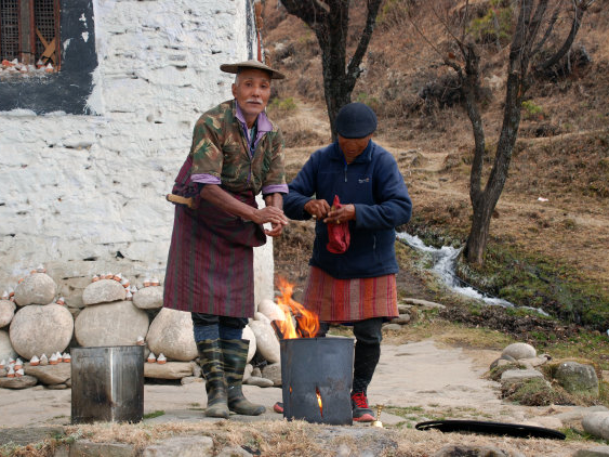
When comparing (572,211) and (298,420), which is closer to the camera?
(298,420)

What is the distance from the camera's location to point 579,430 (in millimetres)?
3970

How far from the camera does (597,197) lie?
1320 centimetres

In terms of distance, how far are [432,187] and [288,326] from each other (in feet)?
37.3

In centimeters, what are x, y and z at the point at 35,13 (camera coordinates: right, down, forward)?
(-243, -194, 639)

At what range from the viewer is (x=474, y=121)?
12.1m

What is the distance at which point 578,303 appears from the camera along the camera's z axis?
937 cm

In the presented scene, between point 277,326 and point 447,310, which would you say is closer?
point 277,326

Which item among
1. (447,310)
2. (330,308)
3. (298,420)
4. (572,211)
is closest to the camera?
(298,420)

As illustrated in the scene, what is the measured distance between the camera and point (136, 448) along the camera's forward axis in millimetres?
2864

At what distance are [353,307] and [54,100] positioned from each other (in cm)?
365

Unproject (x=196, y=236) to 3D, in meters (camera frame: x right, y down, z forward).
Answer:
(-0.59, 0.04, 3.88)

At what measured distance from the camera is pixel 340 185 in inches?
154

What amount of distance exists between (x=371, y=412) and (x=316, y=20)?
7915 millimetres

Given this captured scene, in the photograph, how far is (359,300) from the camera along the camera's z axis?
149 inches

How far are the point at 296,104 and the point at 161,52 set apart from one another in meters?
18.3

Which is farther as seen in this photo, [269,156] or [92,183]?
[92,183]

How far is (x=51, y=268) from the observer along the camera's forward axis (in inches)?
237

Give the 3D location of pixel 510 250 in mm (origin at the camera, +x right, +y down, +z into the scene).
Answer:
(3344, 361, 11575)

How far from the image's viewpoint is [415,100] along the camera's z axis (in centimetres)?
2104

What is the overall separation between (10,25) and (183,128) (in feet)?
6.11

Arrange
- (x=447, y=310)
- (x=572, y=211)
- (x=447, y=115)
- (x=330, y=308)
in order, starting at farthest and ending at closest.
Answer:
(x=447, y=115)
(x=572, y=211)
(x=447, y=310)
(x=330, y=308)

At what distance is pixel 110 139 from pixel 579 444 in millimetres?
4503
